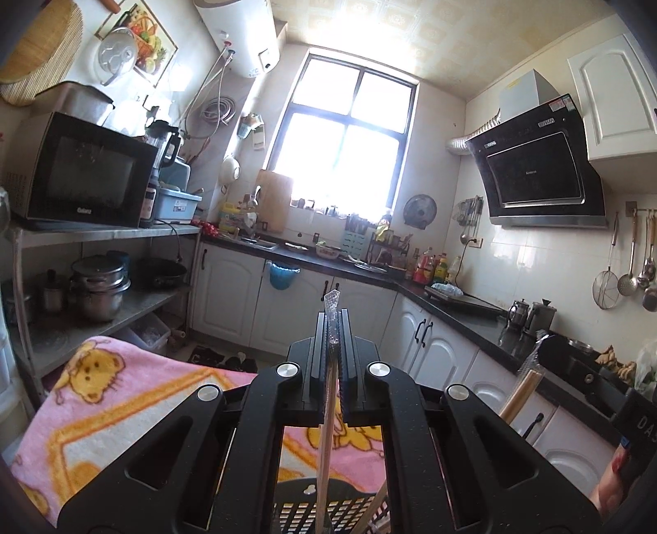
Prompt: What's the depth to point 244,68? (Unit: millimetres) A rough figure will do. Number only.
Response: 1355

Prompt: closest to cam between point 240,405 and point 184,91?
Response: point 240,405

Prompt: Is point 286,90 more distant from the camera than 900 mm? Reply YES or NO.
Response: YES.

Prompt: Please report the distance between the lens and point 136,316. (Unit: millimetres) A rough figure will do. Number only.
Response: 811

Prompt: Give the depth of point 194,203 relative to the camera. (Unit: millimetres) A rough figure will do. Number only.
Response: 1270

Prompt: How long would a straight line from point 184,91 to point 286,90 be? (Unit: millimetres) A rough figure will do. Number only.
Response: 1012

